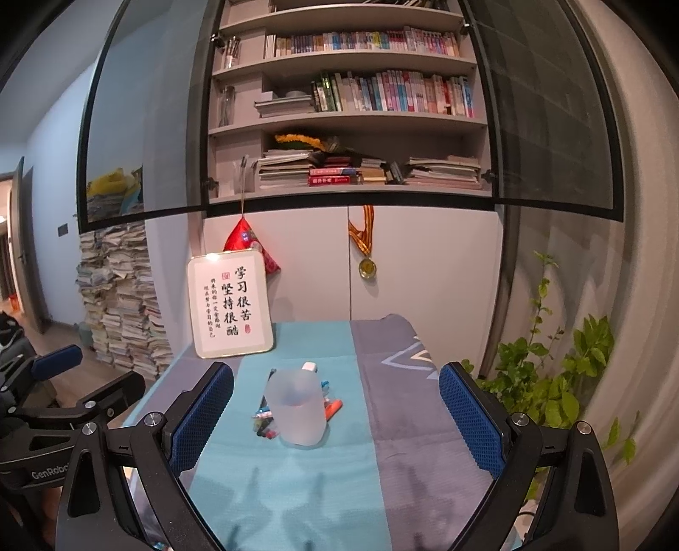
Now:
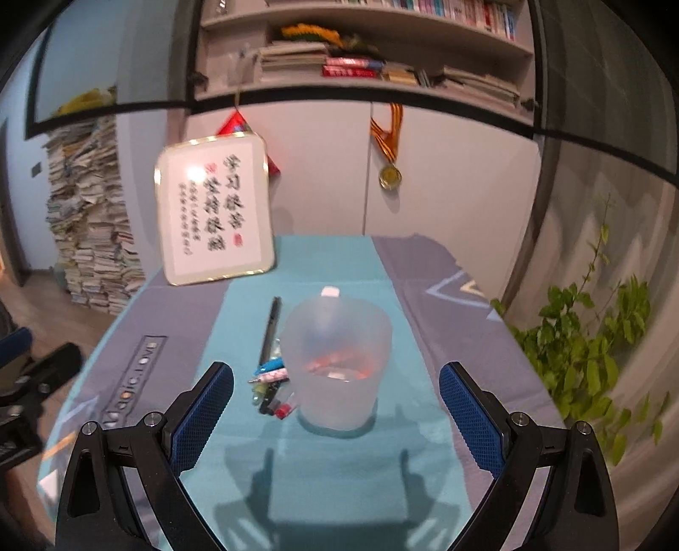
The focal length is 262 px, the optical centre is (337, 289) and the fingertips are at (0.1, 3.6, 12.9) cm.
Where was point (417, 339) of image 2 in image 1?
[365, 395]
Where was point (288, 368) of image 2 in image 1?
[272, 411]
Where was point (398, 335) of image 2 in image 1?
[352, 393]
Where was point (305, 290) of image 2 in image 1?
[294, 364]
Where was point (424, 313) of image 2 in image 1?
[375, 378]
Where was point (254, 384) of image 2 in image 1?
[255, 419]
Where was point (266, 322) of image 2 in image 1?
[265, 385]
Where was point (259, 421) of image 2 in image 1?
[255, 441]
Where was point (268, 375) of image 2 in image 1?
[263, 414]
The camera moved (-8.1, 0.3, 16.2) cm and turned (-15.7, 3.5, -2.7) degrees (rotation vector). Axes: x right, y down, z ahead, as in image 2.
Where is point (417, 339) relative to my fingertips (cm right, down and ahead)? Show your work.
Match in image 1: (365, 395)
Lens distortion: small
Without the rotation = (365, 395) rotated by (15.7, -3.5, 2.7) degrees = (344, 319)
Shift in x = 344 − 417 = -73 px
Pixels from centre = 344 − 337 = 7 px
Depth = (focal length × move right − pixels from centre × move ahead) / shift = (262 × (-8.1) − 7 × 16.2) / (-73) = (-2122.2 − 113.4) / (-73) = -2235.6 / (-73) = 30.6 cm
Right of the camera ≈ 9.7 cm
Down from the camera ≈ 6.1 cm
From the fingertips = (right, down, depth) − fingertips = (9.7, 6.1, 30.6) − (0.1, 3.6, 12.9) = (9.6, 2.5, 17.7) cm
Between the fingers? no
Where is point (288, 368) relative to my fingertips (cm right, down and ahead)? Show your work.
Match in image 1: (272, 411)
Lens distortion: too large to triangulate
Depth ≈ 16.3 cm
Right of the camera ≈ -3.2 cm
Down from the camera ≈ 5.1 cm
From the fingertips = (right, down, depth) − fingertips = (-3.2, 5.1, 16.3) − (0.1, 3.6, 12.9) = (-3.3, 1.5, 3.4) cm
Between the fingers? no
